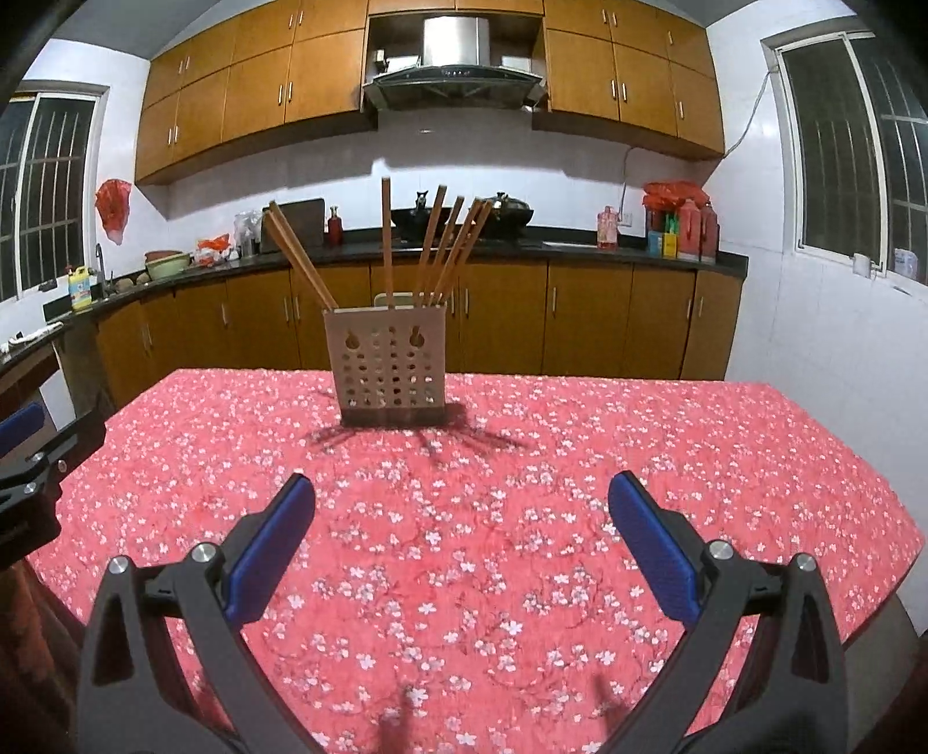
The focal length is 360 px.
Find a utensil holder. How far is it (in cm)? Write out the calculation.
Position in the image: (384, 354)
Edge pixels: (332, 366), (445, 366)
Size in pixels = 445 - 332 = 113 px
Physical size ≈ 12.8 cm
Depth = focal length × physical size / size in pixels = 360 × 12.8 / 113 = 40.8 cm
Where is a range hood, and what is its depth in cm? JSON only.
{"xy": [456, 74], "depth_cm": 119.0}
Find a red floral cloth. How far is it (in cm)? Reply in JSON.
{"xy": [462, 566], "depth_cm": 23.6}
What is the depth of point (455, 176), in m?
1.781
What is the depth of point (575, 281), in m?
1.476
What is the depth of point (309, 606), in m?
0.192
